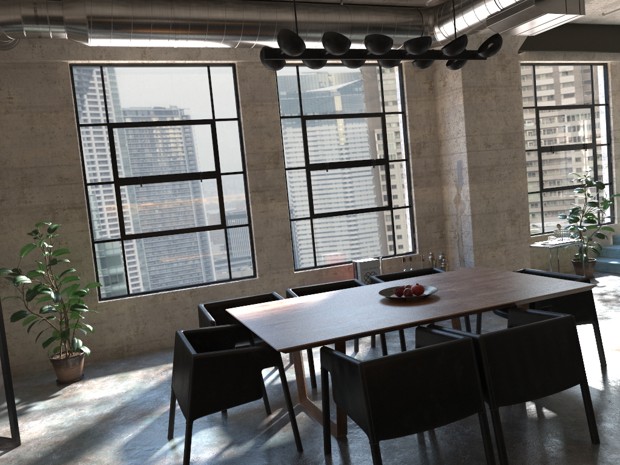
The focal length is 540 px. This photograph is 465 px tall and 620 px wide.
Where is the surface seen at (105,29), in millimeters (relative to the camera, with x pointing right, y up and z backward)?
(-1914, 1897, -5030)

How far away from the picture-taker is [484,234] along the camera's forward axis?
6898 millimetres

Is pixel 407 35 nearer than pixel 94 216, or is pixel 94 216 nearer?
pixel 94 216

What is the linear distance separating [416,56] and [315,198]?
2.98 m

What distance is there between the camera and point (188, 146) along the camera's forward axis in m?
6.11

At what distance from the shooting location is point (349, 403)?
9.32 ft

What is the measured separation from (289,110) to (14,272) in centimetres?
347

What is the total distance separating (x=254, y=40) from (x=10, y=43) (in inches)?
92.7

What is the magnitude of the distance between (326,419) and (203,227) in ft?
11.4

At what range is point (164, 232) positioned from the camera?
604 centimetres

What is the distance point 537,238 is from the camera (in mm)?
7963

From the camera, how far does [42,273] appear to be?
16.2 feet

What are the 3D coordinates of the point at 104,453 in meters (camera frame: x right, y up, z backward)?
(-1.36, -1.47, -3.56)

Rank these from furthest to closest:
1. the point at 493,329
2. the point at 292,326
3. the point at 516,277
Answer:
1. the point at 493,329
2. the point at 516,277
3. the point at 292,326

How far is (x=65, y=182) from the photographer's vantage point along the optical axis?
5.59 meters

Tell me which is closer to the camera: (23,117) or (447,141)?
(23,117)

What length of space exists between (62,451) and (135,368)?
1715mm

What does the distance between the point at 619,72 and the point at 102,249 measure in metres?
8.06

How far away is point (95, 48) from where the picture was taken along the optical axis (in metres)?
5.59

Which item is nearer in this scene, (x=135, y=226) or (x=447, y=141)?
(x=135, y=226)

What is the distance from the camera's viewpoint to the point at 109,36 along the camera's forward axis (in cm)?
509

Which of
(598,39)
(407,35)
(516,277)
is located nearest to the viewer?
(516,277)

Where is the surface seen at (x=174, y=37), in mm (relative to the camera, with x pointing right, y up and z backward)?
(-1337, 1929, -5305)
